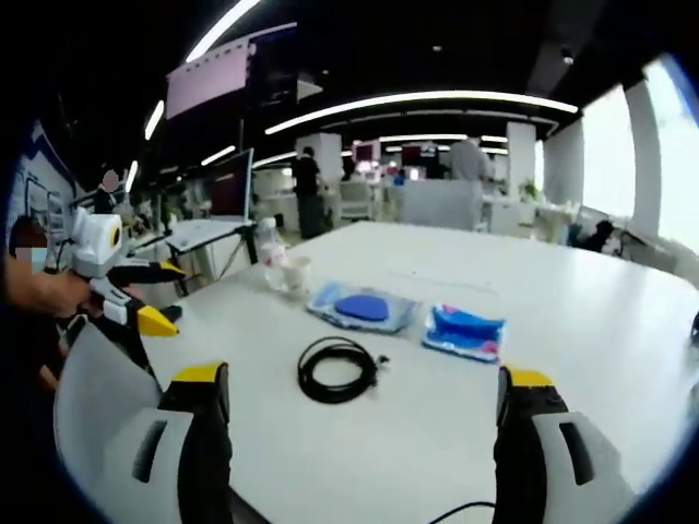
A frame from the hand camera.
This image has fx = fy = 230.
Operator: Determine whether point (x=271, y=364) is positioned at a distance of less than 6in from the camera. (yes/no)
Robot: no
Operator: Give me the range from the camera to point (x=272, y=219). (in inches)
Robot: 20.4in
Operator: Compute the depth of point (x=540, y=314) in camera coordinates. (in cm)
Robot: 37.2cm
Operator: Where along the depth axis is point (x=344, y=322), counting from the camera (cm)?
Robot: 40.9cm
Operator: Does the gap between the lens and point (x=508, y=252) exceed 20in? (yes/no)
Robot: yes
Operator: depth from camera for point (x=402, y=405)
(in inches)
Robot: 9.6in
